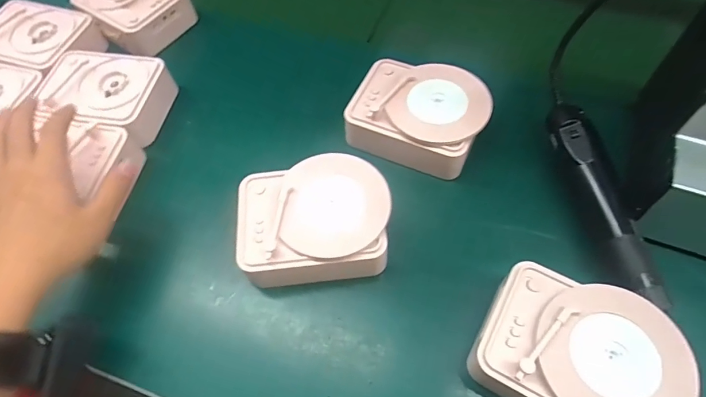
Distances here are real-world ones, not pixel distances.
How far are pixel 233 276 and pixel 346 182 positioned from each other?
0.136 m

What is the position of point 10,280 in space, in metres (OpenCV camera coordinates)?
(-0.233, 0.056, 0.292)

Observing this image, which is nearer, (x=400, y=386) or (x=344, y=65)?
(x=400, y=386)

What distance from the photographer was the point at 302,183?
1.251ft

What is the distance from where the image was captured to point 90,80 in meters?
0.458

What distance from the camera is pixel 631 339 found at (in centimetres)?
30.2

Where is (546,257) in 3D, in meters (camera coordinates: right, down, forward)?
(0.183, 0.056, 0.405)

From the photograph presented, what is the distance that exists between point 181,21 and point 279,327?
16.09 inches

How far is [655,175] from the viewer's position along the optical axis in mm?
358

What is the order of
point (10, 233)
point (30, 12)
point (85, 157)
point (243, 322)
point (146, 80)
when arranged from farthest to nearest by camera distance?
point (30, 12)
point (146, 80)
point (85, 157)
point (243, 322)
point (10, 233)

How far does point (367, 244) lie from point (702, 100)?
278mm

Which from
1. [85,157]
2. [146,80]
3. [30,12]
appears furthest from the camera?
[30,12]

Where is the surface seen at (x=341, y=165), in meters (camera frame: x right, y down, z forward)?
(-0.010, -0.030, 0.390)

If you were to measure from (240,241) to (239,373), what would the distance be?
0.357 feet

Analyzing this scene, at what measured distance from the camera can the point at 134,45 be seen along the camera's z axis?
0.510 meters

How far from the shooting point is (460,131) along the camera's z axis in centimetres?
40.7

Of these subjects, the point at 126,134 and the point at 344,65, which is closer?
the point at 126,134

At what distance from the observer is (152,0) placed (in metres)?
0.520

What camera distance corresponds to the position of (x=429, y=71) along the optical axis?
439mm

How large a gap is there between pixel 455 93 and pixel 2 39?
0.519 meters

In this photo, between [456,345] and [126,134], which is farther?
[126,134]

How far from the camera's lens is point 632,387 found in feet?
0.959
